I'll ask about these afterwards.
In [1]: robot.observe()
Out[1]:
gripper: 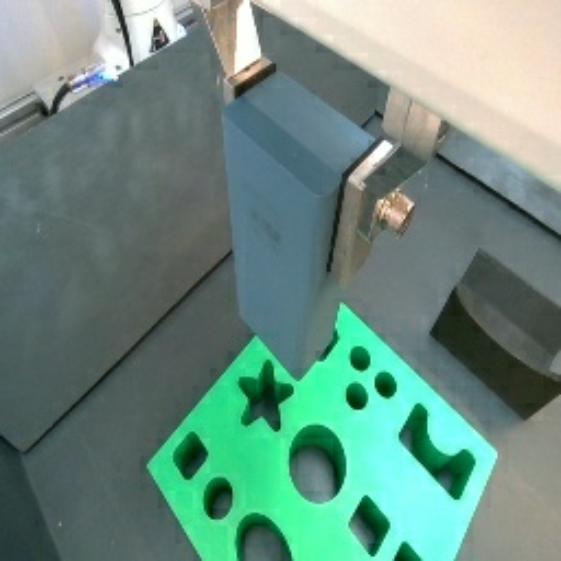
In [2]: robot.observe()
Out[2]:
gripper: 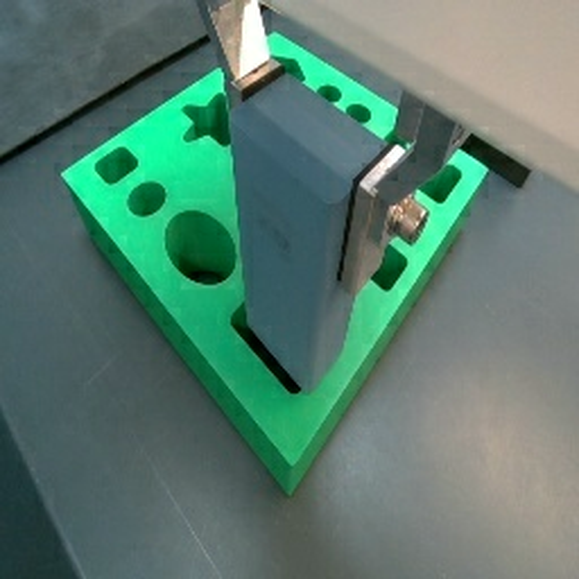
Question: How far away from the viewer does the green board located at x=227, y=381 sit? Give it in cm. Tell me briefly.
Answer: It's about 19.1 cm away.

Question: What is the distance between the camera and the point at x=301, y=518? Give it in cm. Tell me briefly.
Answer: 20.6 cm.

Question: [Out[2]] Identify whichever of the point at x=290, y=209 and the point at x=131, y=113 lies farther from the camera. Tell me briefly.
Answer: The point at x=131, y=113, by depth.

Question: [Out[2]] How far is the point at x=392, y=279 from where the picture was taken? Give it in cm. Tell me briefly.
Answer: It's 24.9 cm away.

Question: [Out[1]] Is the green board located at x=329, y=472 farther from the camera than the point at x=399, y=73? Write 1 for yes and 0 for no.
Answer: 1

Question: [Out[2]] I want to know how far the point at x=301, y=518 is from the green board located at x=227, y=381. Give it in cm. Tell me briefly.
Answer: Around 7.7 cm, point to point.

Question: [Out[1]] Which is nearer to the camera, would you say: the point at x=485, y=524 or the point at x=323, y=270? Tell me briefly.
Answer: It's the point at x=323, y=270.

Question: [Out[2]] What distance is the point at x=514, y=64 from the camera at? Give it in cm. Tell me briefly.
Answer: 5.7 cm or so.

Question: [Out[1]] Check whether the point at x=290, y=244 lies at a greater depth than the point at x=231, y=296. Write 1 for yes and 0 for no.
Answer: 0

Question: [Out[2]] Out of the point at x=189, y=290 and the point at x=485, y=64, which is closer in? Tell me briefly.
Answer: The point at x=485, y=64 is nearer the lens.

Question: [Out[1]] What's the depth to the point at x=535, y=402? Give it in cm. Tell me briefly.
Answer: Maybe 35.7 cm.

